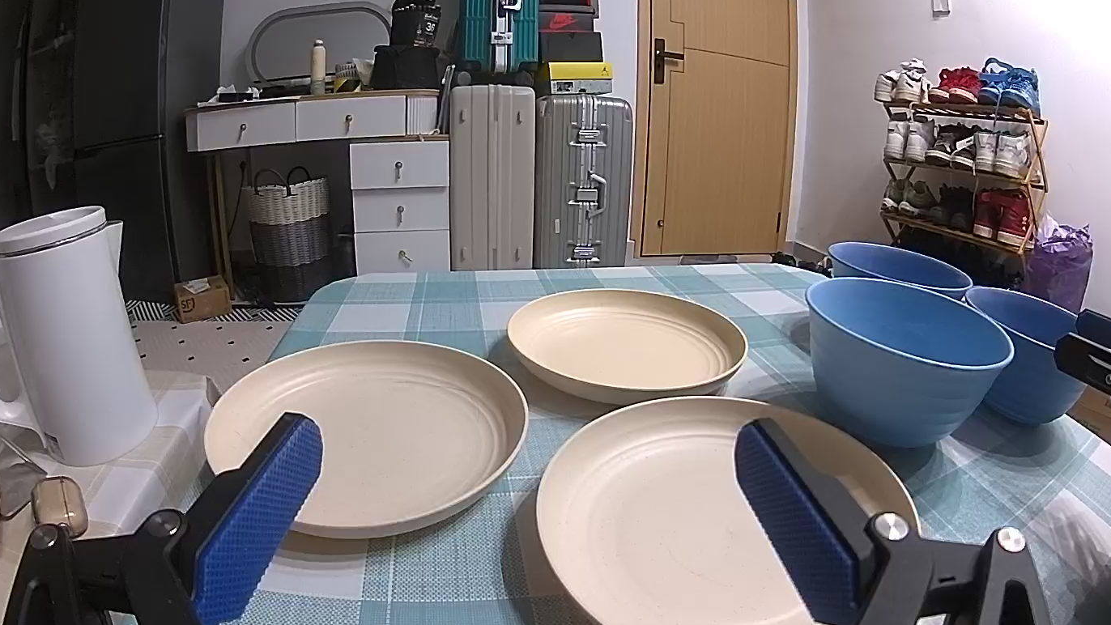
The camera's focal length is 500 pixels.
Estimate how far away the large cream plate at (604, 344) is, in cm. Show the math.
True span ≈ 23.8 cm
Edges: (513, 346), (747, 346)
Apparent span = 747 - 513 = 234 px
Depth = focal length × true span / apparent span = 500 × 23.8 / 234 = 50.9 cm
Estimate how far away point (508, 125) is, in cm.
203.7
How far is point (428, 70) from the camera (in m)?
2.01
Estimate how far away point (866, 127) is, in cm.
235.8
